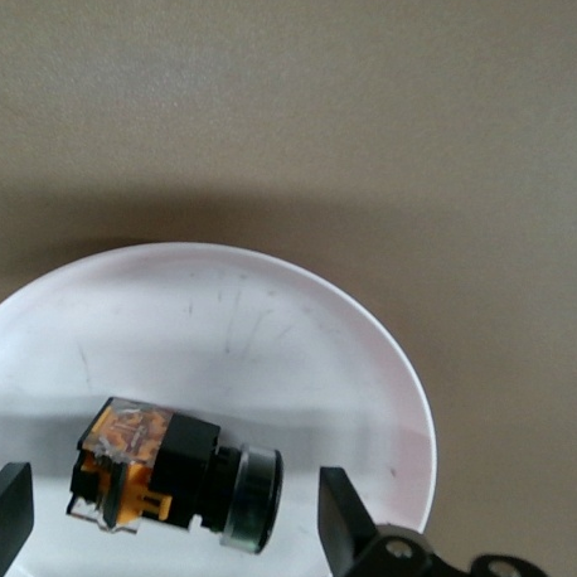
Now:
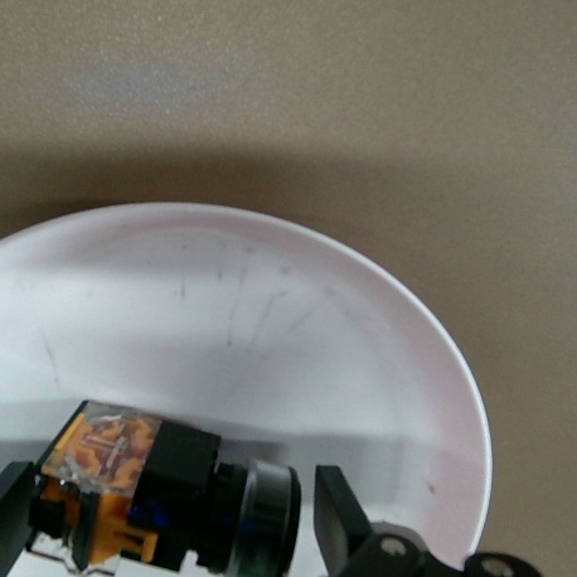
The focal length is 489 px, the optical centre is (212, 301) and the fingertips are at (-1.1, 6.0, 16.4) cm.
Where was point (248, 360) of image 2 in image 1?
[242, 364]
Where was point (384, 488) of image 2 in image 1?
[354, 471]
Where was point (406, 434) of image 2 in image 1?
[369, 425]
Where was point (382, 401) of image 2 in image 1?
[348, 398]
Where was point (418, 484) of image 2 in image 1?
[382, 468]
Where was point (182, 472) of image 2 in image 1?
[190, 451]
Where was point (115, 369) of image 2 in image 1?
[135, 371]
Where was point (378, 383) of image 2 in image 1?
[345, 383]
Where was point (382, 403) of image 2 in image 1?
[348, 400]
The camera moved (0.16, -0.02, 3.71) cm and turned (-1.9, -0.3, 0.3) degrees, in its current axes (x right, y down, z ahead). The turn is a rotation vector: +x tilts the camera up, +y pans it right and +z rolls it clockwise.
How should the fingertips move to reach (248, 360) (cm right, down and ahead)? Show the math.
In image 1: (242, 364)
Lens distortion: small
With the camera's turn undone = (242, 364) rotated by (1.9, 0.3, -0.3) degrees = (245, 347)
Shift in y = 347 − 360 = -13 px
Pixels from centre = 347 − 301 = 46 px
Depth = (focal length × move down − pixels from centre × move ahead) / shift = (489 × (-0.02) − 46 × 3.71) / (-13) = (-9.78 − 170.66) / (-13) = -180.44 / (-13) = 13.9 cm
Right of the camera = (x − centre x) × depth / focal length = (248 − 212) × 13.9 / 489 = 1.0 cm
Down from the camera = (y − centre y) × depth / focal length = (360 − 301) × 13.9 / 489 = 1.7 cm
Offset = (right, down, depth) − fingertips = (1.0, 1.7, 13.9) − (-1.1, 6.0, 16.4) = (2.1, -4.3, -2.5) cm
Is that point where the fingertips would close? no
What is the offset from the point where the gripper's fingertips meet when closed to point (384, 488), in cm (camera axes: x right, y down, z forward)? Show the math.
In image 1: (354, 471)
Lens distortion: small
With the camera's turn undone = (354, 471) rotated by (1.9, 0.3, -0.3) degrees = (356, 453)
Shift in y = 453 − 488 = -35 px
Pixels from centre = 453 − 301 = 152 px
Depth = (focal length × move down − pixels from centre × move ahead) / shift = (489 × (-0.02) − 152 × 3.71) / (-35) = (-9.78 − 563.92) / (-35) = -573.7 / (-35) = 16.4 cm
Right of the camera = (x − centre x) × depth / focal length = (384 − 212) × 16.4 / 489 = 5.8 cm
Down from the camera = (y − centre y) × depth / focal length = (488 − 301) × 16.4 / 489 = 6.3 cm
Offset = (right, down, depth) − fingertips = (5.8, 6.3, 16.4) − (-1.1, 6.0, 16.4) = (6.9, 0.3, 0.0) cm
Is that point where the fingertips would close? no
